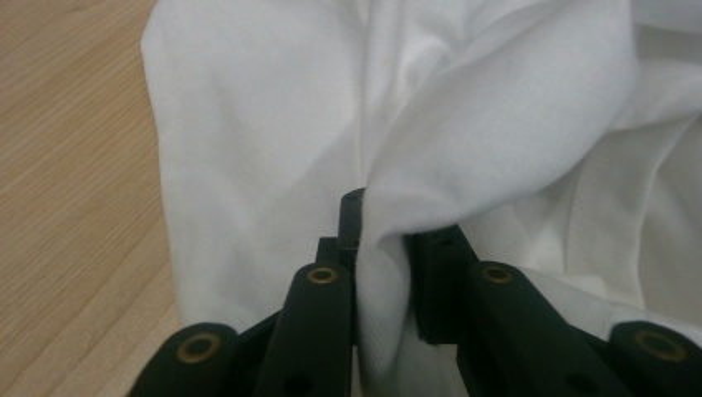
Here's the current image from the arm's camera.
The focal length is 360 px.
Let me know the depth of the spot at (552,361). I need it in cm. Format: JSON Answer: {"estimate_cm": 4.9}
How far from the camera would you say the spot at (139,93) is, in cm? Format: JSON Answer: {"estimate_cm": 13.8}
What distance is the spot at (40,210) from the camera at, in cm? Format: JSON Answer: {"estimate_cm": 12.2}
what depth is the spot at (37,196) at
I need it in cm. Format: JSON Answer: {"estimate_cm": 12.4}
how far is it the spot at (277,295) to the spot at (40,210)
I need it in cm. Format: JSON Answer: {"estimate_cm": 9.3}
